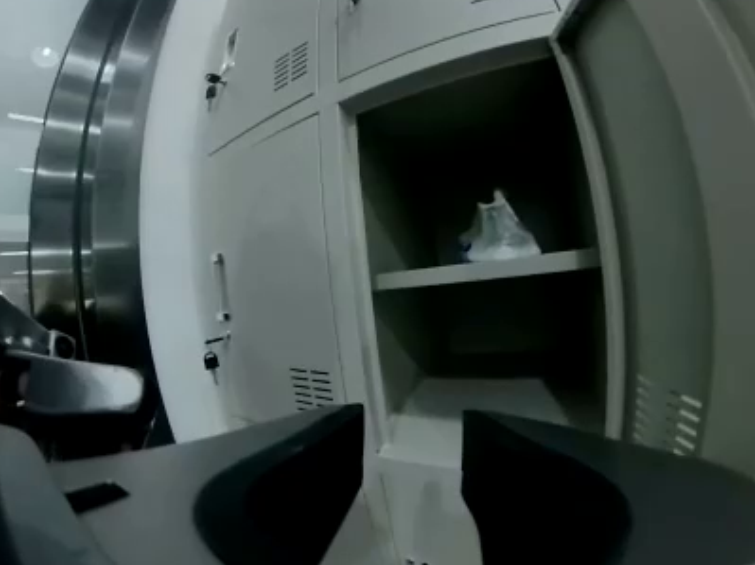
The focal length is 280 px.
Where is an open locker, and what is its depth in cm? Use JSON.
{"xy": [462, 131], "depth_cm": 43.0}
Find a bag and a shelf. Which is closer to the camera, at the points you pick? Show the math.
Bag: pixel (498, 227), depth ~ 34.1 cm
Shelf: pixel (481, 271), depth ~ 30.5 cm
Comparison: 30.5 < 34.1
Answer: shelf
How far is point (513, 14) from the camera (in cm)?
22.8
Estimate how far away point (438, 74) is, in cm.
27.2
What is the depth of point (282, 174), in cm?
34.0
